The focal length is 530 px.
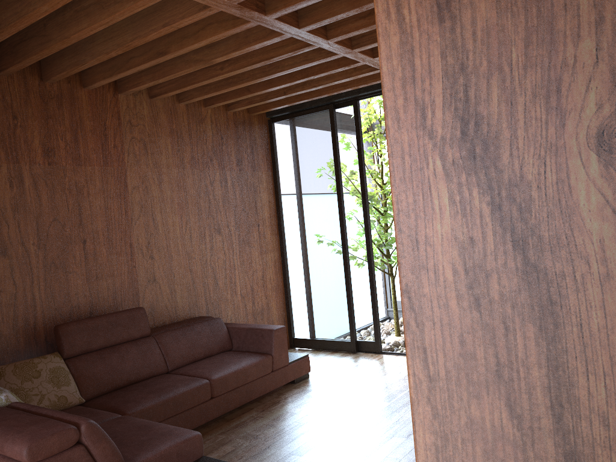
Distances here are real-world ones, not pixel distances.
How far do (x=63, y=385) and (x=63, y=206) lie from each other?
116 centimetres

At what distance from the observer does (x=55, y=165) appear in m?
3.46

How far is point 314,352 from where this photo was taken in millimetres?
5053

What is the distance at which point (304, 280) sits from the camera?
5155 mm

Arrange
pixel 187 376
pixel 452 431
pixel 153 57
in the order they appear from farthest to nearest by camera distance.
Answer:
1. pixel 187 376
2. pixel 153 57
3. pixel 452 431

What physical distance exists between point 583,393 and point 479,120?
142 millimetres

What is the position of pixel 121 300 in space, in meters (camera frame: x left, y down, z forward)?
(1.39, 0.47, 3.80)

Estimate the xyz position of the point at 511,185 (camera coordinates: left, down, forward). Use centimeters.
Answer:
(-10, -2, 26)

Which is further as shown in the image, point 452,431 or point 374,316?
point 374,316

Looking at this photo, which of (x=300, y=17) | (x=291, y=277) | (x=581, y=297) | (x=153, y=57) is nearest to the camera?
(x=581, y=297)

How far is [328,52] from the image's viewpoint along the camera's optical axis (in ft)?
11.4

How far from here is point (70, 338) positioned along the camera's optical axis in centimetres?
323

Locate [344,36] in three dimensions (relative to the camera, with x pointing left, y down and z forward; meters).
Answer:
(-0.17, -1.15, 3.12)

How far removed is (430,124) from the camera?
29 centimetres

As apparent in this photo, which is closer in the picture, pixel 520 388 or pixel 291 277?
pixel 520 388

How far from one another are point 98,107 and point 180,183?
0.85 metres

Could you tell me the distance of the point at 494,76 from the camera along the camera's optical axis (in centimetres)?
27

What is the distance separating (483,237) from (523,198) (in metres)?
0.03

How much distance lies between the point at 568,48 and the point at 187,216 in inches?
168

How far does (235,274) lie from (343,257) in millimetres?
986

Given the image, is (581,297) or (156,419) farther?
(156,419)

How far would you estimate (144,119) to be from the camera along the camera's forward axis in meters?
4.06

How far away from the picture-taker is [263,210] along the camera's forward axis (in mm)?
5106
